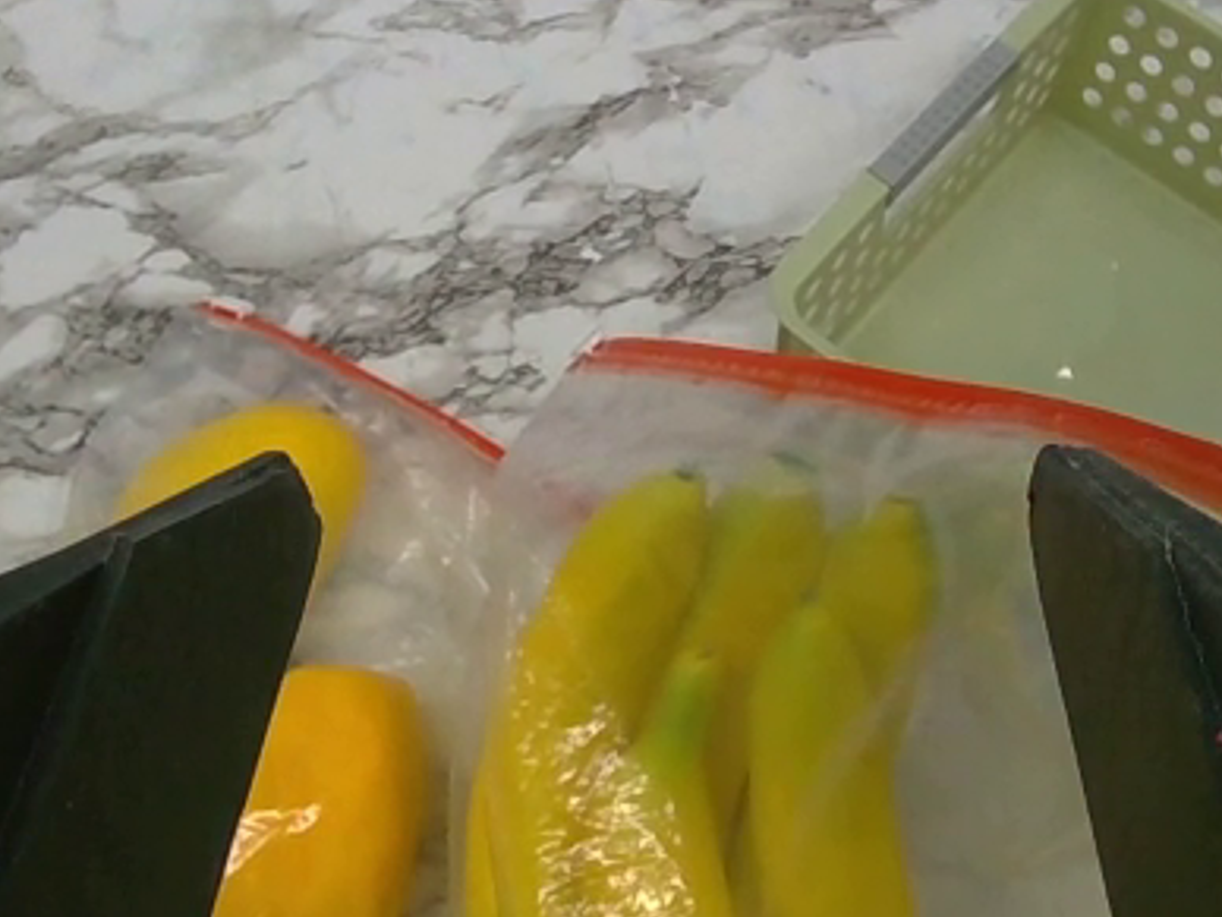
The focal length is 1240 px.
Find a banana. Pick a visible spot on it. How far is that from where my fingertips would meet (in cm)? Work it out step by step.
Where the fingertips would meet: at (669, 476), depth ~ 14.9 cm
Banana: at (833, 896), depth ~ 27.9 cm
Forward = object depth - fingertip depth = 27.9 - 14.9 = 13.0 cm
Right of the fingertips ~ 3.1 cm
Down from the fingertips ~ 11.2 cm
Straight-line distance = sqrt(forward**2 + right**2 + down**2) = sqrt(13.0**2 + 3.1**2 + 11.2**2) = 17.4 cm
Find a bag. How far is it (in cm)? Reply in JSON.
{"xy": [770, 824], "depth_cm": 28.2}
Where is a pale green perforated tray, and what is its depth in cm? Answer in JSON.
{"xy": [1135, 219], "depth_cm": 51.1}
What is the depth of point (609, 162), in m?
0.51
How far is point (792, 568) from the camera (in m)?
0.30
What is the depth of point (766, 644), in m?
0.30
